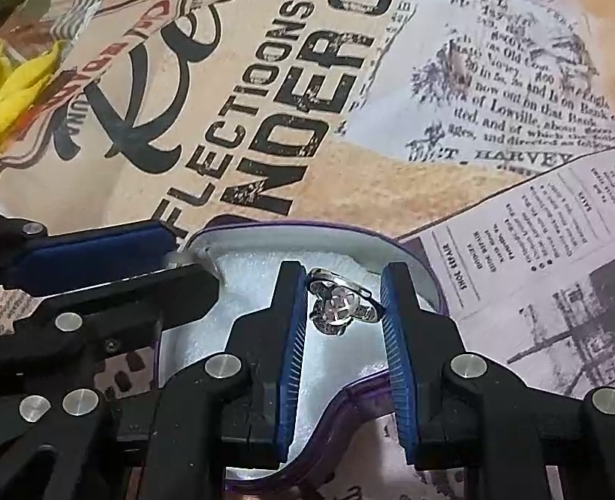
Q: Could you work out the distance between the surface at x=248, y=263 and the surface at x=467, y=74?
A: Approximately 15.6 centimeters.
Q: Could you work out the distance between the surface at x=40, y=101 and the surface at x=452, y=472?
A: Approximately 49.1 centimeters.
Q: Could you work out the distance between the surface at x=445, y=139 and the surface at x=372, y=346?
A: Approximately 12.3 centimeters.
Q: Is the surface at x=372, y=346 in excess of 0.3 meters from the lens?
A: no
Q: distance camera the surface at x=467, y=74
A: That's 22.9 centimeters.
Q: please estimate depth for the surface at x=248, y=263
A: Its depth is about 17.7 centimeters.
